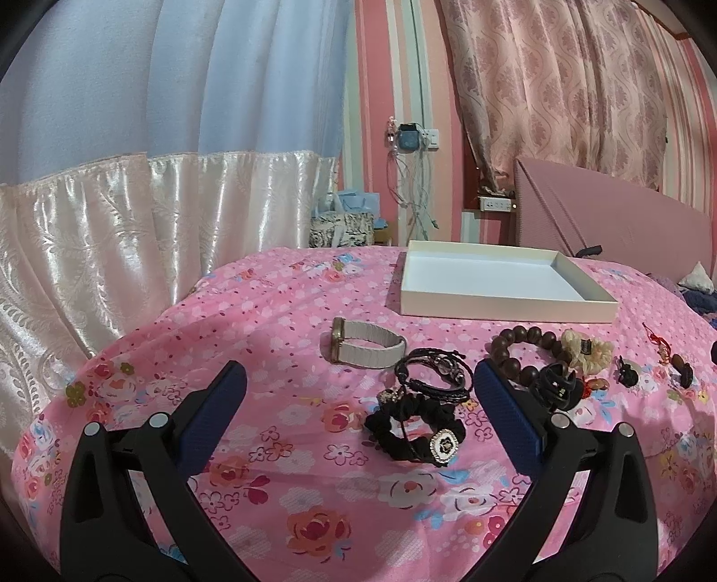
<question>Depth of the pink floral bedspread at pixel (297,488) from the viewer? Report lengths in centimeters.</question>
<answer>13.7</answer>
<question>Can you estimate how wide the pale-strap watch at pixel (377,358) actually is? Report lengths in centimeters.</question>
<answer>7.0</answer>
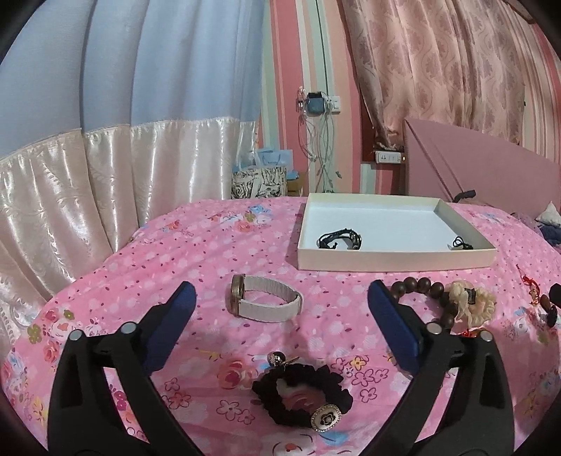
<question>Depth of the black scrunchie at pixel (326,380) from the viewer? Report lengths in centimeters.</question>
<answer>13.1</answer>
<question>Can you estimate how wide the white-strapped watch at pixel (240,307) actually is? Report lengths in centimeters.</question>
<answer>7.2</answer>
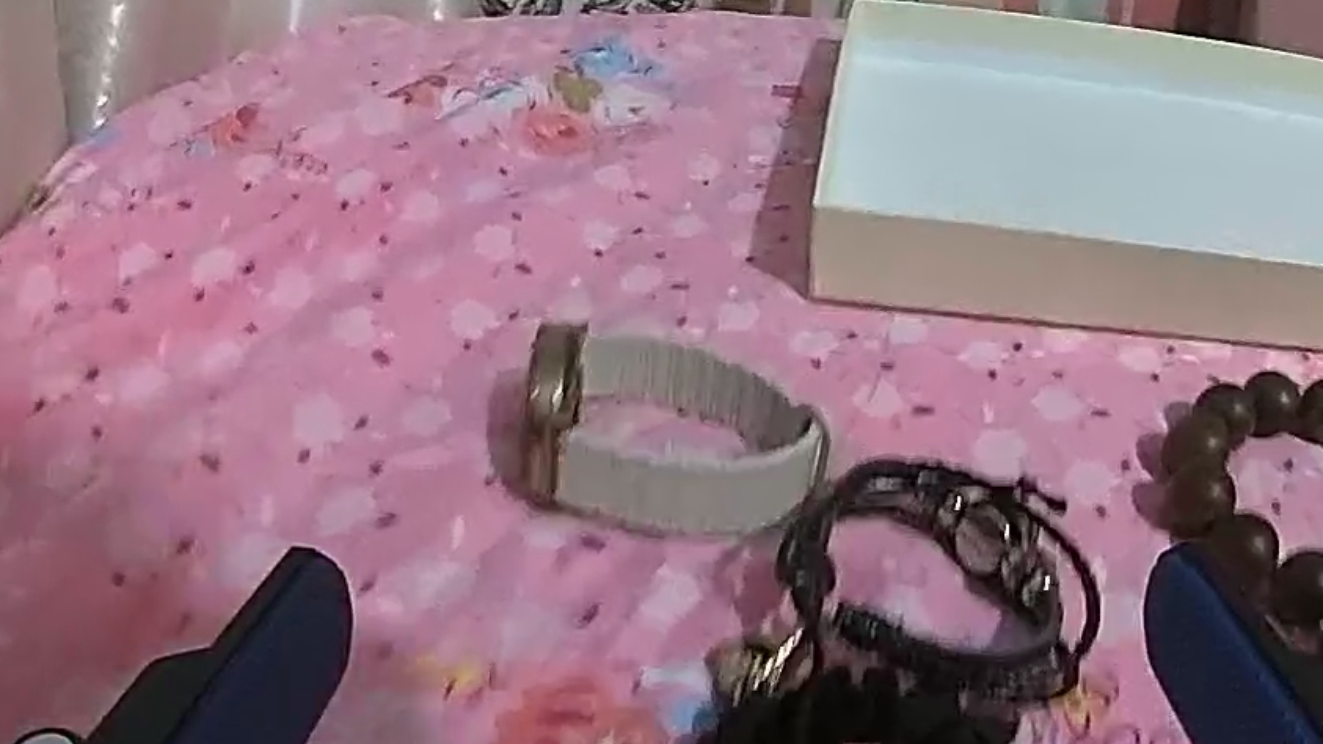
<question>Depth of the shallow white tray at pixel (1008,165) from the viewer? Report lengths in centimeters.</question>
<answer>39.4</answer>
